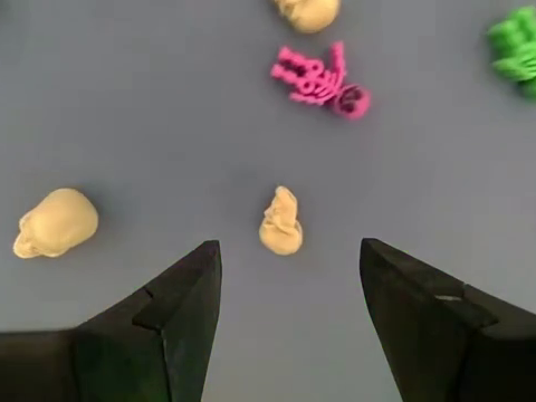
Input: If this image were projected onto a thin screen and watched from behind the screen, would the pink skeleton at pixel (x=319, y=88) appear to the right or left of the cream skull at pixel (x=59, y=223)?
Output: left
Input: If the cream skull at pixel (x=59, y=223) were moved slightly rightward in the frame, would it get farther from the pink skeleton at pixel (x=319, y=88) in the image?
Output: no
